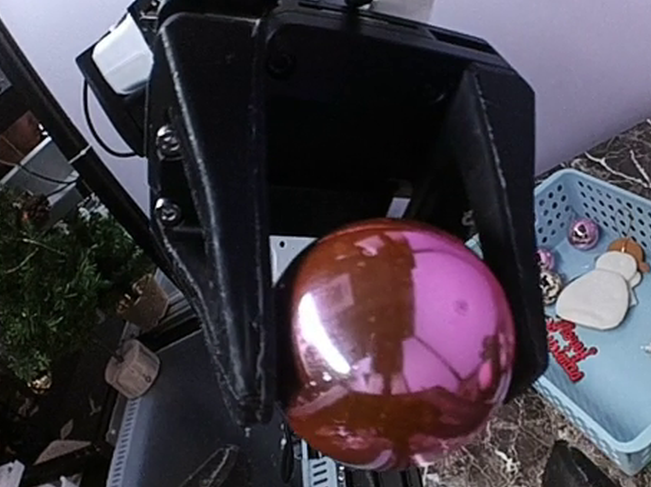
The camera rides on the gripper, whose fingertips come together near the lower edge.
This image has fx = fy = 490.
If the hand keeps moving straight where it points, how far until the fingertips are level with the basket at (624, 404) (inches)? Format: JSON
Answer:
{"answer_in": 8.6}
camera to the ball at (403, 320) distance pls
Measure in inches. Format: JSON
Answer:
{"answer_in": 2.9}
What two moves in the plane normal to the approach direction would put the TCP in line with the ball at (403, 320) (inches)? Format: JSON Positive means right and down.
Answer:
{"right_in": 0.0, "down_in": -1.7}
